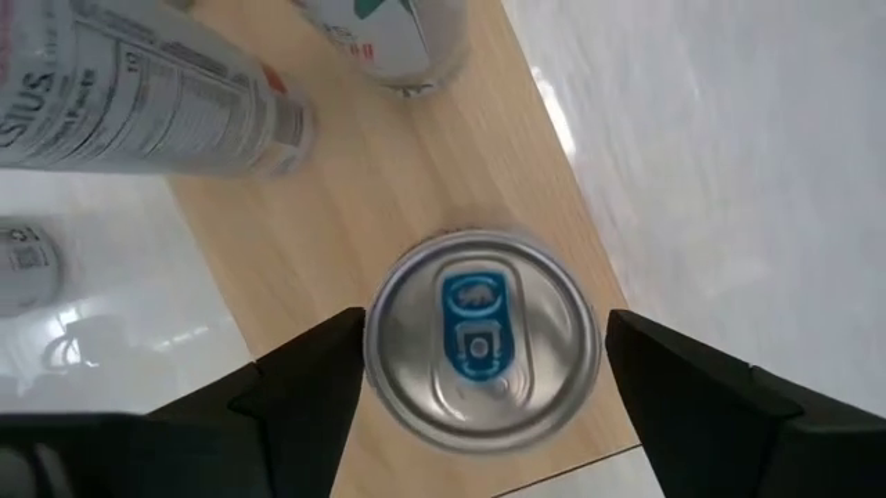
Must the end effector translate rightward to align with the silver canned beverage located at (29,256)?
no

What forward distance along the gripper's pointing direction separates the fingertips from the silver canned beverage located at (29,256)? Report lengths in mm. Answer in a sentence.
The along-axis distance from the fingertips to the silver canned beverage located at (29,256) works out to 159 mm.

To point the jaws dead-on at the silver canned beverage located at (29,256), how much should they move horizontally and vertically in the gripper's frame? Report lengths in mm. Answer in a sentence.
To center the silver canned beverage located at (29,256) on the tool axis, the gripper moves 269 mm to the left and 43 mm down.

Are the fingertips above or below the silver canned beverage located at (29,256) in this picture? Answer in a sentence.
The fingertips appear below the silver canned beverage located at (29,256) in the picture.

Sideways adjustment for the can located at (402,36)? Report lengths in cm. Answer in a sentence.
The TCP must translate sideways to align with the can located at (402,36), by 2.5 cm to the left.

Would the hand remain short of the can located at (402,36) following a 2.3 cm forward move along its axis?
yes

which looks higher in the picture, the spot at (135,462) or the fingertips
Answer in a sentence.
The fingertips are higher in the picture.

